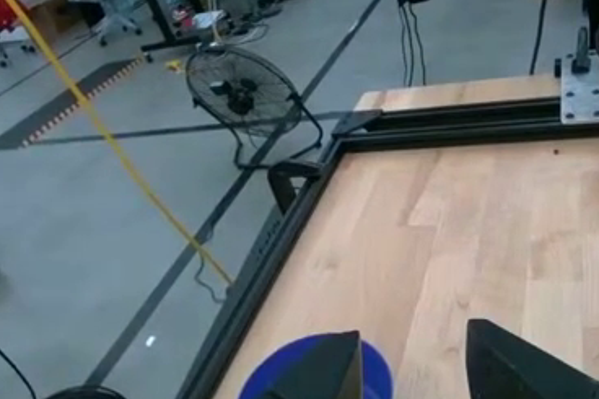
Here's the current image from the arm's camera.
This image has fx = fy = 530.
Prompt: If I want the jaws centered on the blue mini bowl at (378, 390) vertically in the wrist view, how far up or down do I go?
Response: I'd say 18.7 centimeters down.

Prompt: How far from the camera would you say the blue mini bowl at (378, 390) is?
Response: Maybe 40.6 centimeters.

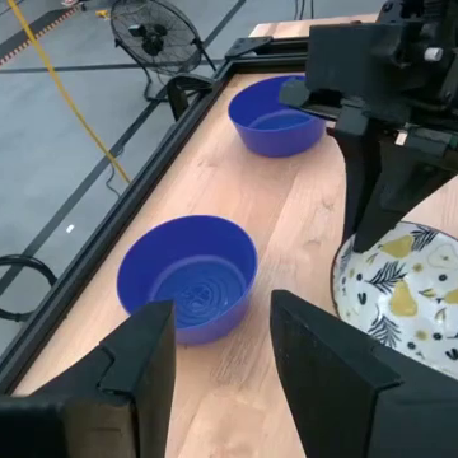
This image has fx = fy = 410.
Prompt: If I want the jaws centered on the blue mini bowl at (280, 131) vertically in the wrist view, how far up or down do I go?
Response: I'd say 0.6 centimeters up.

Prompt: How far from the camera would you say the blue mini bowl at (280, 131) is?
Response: Maybe 45.2 centimeters.

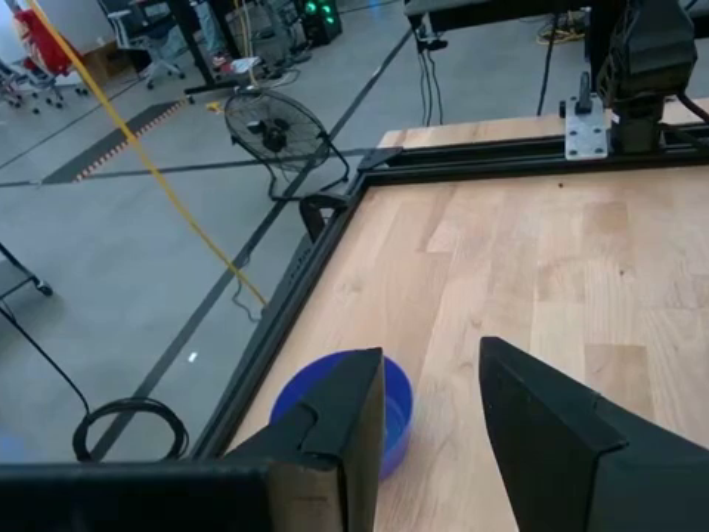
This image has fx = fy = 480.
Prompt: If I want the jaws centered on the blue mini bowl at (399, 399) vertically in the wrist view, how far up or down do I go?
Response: I'd say 18.4 centimeters down.

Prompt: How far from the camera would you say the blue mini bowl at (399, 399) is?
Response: Maybe 40.4 centimeters.

